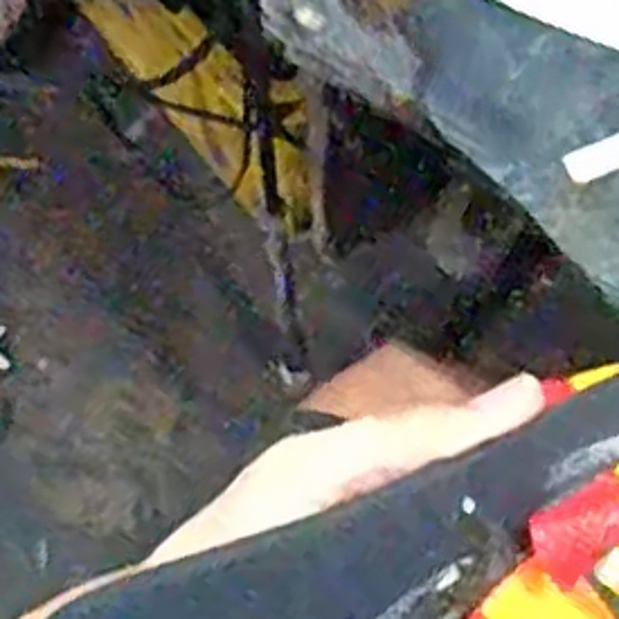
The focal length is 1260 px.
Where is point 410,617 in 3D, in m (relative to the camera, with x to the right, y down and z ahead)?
(0.026, 0.079, 0.323)

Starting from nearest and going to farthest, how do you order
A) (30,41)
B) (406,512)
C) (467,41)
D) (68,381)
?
(406,512)
(467,41)
(30,41)
(68,381)

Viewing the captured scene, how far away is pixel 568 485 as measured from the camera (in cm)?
32.1

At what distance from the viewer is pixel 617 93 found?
0.465 meters

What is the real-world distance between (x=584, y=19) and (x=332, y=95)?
10.4 cm

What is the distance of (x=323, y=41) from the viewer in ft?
1.611

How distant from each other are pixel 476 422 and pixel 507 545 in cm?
3.3

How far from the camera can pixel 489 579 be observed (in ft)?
1.064

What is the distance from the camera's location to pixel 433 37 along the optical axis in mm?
471

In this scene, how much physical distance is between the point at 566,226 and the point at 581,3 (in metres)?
0.096

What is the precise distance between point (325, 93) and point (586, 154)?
113 mm

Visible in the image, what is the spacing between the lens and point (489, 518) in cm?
32.3

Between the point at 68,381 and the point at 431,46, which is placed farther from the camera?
the point at 68,381

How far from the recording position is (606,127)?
459 millimetres

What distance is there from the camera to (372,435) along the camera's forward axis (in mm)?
330

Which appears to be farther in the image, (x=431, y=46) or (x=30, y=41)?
(x=30, y=41)

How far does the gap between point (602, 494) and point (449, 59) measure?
210mm

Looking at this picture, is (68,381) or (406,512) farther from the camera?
(68,381)

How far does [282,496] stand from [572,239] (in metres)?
0.170

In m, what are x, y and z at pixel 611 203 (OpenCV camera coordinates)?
(0.109, -0.038, 0.447)

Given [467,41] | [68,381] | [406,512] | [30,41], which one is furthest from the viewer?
[68,381]

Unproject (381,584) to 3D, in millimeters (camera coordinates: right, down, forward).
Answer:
(19, 71, 323)

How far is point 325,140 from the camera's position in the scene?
0.519 m
